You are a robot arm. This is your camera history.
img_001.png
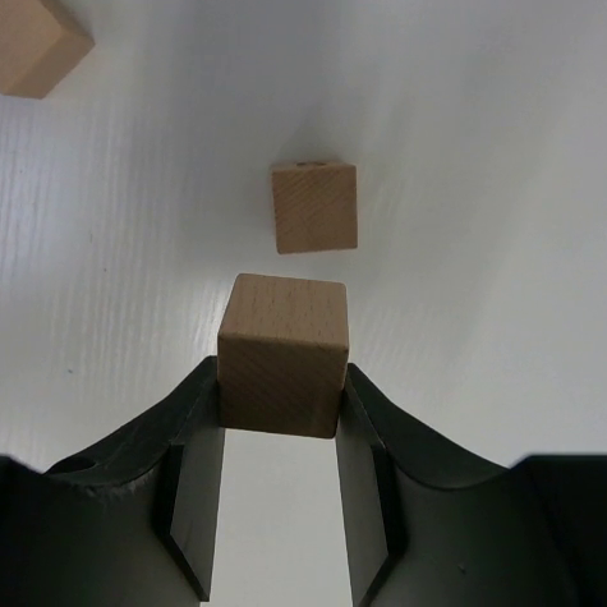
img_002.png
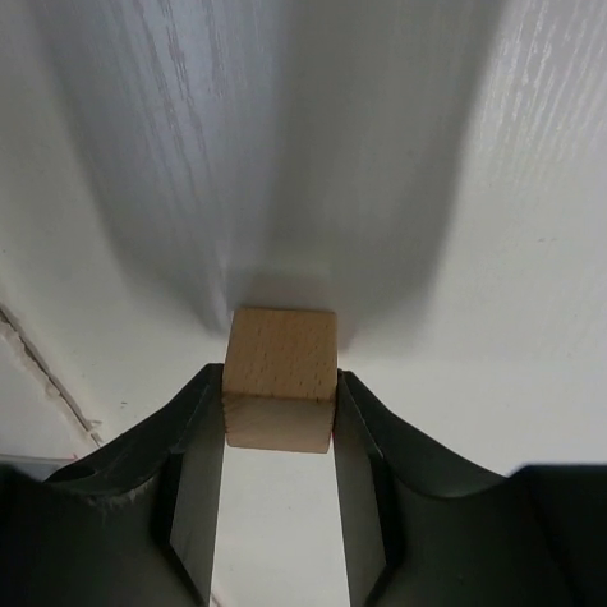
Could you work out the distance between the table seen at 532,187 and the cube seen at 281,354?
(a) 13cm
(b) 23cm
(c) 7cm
(c) 7cm

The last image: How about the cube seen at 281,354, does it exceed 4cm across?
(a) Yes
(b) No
(b) No

